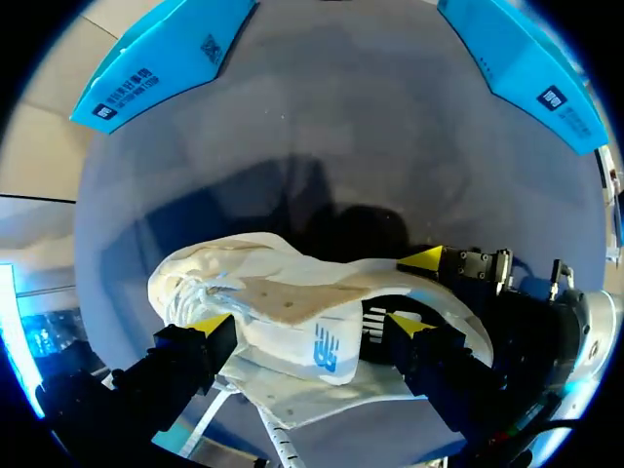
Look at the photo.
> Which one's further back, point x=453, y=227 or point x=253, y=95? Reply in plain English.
Point x=253, y=95, by depth.
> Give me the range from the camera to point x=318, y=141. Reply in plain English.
Approximately 7.4 inches.
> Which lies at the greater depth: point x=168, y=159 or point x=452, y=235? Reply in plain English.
Point x=168, y=159, by depth.
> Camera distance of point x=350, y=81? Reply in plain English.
Roughly 7.2 inches from the viewpoint.
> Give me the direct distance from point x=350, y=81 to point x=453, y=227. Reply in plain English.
Just about 7.7 inches.
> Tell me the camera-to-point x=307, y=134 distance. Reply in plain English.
Somewhere near 7.5 inches.
